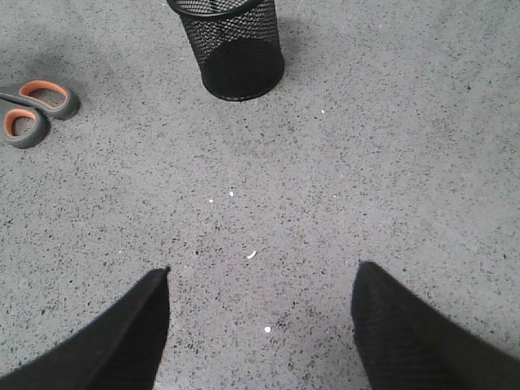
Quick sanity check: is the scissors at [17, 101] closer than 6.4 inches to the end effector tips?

No

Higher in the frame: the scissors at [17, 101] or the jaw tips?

The scissors at [17, 101]

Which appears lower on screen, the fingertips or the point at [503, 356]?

The point at [503, 356]

